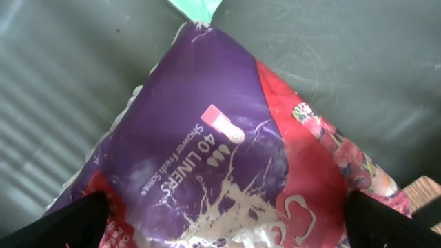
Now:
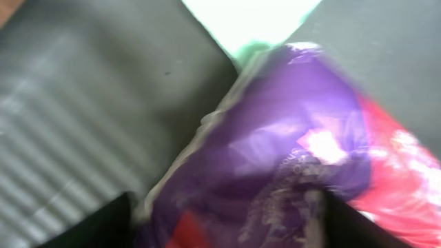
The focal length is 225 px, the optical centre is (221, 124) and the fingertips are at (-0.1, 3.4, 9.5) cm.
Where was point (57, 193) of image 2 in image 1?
[39, 149]
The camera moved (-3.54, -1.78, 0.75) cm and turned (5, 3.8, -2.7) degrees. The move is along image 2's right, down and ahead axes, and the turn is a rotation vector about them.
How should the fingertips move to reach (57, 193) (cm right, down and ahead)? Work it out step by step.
In image 1: (39, 149)
Lens distortion: small
Without the rotation = (39, 149) rotated by (-5, -3.8, 2.7) degrees = (9, 162)
Parallax in x = 9 - 57 = -48 px
Pixels from centre = 9 - 221 = -212 px
Depth = (focal length × move right - pixels from centre × move ahead) / parallax = (225 × (-3.54) - (-212) × 0.75) / (-48) = (-796.5 - (-159)) / (-48) = -637.5 / (-48) = 13.3 cm
Right of the camera ≈ -9.9 cm
Down from the camera ≈ 4.2 cm
From the fingertips = (right, down, depth) - fingertips = (-9.9, 4.2, 13.3) - (-0.1, 3.4, 9.5) = (-9.8, 0.8, 3.8) cm
Is that point where the fingertips would close? no
